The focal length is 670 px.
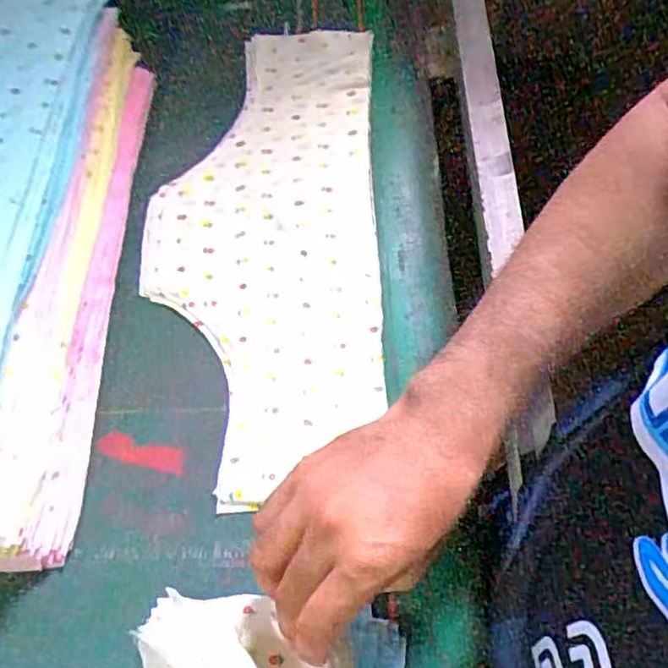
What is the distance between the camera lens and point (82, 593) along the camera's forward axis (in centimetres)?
46.1

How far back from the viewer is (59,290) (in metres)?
0.507

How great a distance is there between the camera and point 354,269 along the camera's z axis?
54.8 cm

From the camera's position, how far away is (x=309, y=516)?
33.4 centimetres

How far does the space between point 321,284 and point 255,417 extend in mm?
124

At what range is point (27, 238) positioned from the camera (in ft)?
1.569

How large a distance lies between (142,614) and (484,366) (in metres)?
0.283

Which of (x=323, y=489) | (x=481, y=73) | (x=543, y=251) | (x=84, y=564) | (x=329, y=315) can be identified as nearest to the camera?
(x=323, y=489)

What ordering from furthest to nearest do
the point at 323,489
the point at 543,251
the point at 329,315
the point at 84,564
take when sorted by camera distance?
the point at 329,315
the point at 84,564
the point at 543,251
the point at 323,489

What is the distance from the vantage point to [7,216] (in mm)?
468

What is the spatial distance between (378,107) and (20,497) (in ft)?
1.469

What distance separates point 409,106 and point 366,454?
1.295 ft

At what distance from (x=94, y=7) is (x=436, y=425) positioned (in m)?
0.509

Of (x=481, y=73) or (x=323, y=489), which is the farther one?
(x=481, y=73)

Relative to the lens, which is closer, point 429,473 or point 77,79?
point 429,473

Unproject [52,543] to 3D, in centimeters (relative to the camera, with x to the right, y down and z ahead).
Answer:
(-19.6, 14.6, 46.4)

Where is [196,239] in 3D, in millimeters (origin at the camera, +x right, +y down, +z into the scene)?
(-120, -82, 583)

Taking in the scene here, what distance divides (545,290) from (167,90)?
19.27 inches

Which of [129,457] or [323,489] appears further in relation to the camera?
[129,457]

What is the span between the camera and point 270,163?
24.36 inches

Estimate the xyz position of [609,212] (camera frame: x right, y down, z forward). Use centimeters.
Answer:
(15.6, -6.9, 37.8)

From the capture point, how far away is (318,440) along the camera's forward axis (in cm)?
48.7

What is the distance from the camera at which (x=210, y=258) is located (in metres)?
0.571
